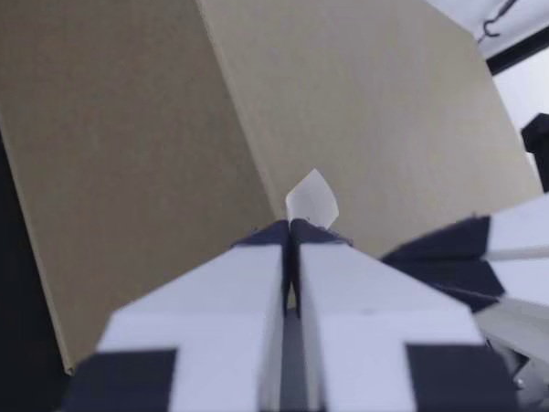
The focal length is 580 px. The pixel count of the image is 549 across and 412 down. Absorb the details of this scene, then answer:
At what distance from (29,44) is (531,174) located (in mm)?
381

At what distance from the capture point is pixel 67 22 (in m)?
0.223

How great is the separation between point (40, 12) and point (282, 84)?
0.342ft

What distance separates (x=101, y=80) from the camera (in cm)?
21.2

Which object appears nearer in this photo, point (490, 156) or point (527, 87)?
point (490, 156)

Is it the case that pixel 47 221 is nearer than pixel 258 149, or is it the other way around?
pixel 258 149

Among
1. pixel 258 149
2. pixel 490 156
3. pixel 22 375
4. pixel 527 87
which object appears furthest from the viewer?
pixel 527 87

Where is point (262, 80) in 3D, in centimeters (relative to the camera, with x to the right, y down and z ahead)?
(-0.4, -4.2, 19.6)

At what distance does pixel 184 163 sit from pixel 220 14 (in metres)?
0.051

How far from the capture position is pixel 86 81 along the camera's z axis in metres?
0.217

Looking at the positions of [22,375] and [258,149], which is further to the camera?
[22,375]

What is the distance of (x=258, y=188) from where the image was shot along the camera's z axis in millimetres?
174

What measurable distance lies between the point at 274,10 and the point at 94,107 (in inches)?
3.02

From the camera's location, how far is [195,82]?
0.187m

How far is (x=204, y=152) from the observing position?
185 millimetres

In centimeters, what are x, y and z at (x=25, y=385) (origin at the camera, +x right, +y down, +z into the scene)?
(-9.0, 6.5, 21.4)

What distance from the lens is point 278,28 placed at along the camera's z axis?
0.721 feet

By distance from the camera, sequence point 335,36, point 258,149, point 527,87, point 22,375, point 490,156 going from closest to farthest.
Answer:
1. point 258,149
2. point 22,375
3. point 335,36
4. point 490,156
5. point 527,87

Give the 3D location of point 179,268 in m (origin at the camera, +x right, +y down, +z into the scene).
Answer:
(-0.031, 0.020, 0.192)

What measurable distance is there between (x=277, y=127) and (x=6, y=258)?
0.399ft

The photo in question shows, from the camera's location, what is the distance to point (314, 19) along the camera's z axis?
250mm

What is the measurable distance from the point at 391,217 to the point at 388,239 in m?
0.013

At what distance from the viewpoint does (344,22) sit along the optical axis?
27.6 cm
